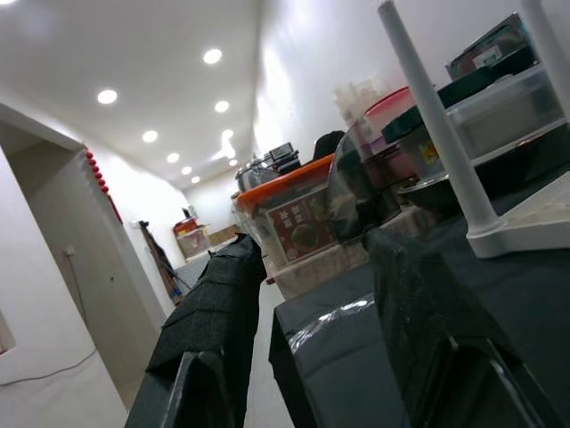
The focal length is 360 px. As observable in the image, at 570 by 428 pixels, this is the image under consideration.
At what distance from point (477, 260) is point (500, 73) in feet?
1.95

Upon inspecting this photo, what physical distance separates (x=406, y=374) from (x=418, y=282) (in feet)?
0.06

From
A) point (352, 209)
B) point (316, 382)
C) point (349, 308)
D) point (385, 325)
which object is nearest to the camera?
point (385, 325)

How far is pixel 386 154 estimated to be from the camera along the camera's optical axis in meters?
1.13

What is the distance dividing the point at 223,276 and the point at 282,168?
1110 millimetres

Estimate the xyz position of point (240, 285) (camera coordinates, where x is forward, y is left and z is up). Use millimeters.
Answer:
(76, 10, -15)

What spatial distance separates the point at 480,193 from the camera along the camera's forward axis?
0.49 m

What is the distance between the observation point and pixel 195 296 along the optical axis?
0.242 ft

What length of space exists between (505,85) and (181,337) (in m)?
0.94

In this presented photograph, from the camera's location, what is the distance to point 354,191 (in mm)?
1128

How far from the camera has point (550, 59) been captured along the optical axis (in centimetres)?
62.6

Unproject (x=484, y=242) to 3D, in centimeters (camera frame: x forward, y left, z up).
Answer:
(48.5, -26.7, -3.8)

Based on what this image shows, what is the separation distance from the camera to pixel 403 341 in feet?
0.24

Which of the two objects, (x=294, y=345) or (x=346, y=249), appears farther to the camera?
(x=346, y=249)

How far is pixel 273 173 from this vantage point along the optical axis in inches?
47.28

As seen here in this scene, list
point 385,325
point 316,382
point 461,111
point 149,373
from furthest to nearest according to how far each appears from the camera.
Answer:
1. point 461,111
2. point 316,382
3. point 385,325
4. point 149,373

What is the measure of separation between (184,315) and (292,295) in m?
1.00

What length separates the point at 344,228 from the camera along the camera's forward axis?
1.08 metres

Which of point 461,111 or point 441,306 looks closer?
point 441,306

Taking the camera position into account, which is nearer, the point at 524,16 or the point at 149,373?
the point at 149,373

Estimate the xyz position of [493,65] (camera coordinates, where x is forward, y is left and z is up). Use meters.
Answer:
(0.856, -0.494, 0.354)

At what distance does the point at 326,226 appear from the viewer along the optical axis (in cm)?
109.4

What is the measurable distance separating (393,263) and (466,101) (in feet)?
2.81
